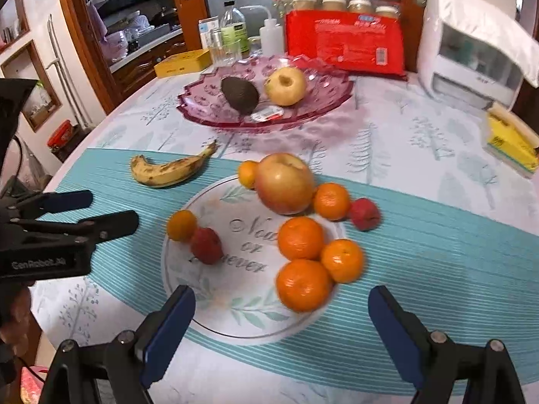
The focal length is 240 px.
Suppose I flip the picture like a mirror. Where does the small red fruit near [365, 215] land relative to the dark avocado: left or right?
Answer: left
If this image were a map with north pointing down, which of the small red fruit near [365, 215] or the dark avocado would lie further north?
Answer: the small red fruit
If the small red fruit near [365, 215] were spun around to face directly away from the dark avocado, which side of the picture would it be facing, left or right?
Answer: right
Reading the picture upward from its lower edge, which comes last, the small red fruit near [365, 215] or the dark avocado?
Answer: the dark avocado
